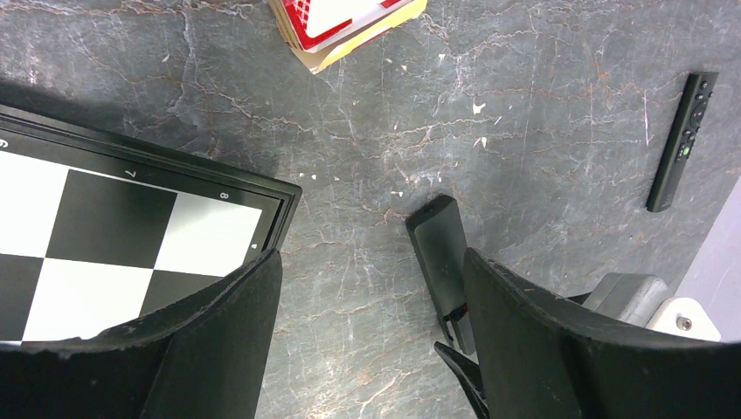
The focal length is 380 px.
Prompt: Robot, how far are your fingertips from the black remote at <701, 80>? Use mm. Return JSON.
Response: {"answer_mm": 415}

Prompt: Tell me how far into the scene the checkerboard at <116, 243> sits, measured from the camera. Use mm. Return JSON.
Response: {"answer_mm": 146}

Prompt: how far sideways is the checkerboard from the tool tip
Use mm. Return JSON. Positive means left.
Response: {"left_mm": 99}

